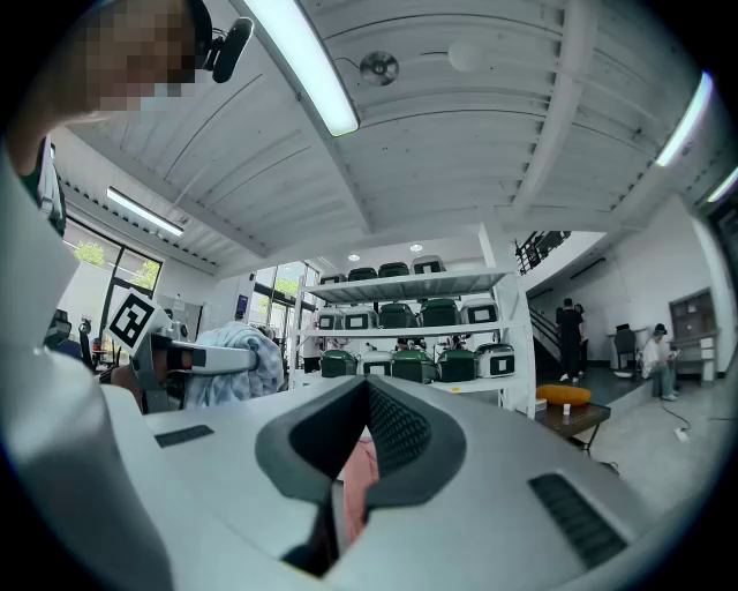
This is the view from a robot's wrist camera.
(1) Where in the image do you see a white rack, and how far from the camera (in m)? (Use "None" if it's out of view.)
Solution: (404, 330), 1.3 metres
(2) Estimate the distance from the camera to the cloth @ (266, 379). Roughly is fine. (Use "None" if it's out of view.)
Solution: roughly 0.2 metres
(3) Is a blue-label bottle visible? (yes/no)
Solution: no
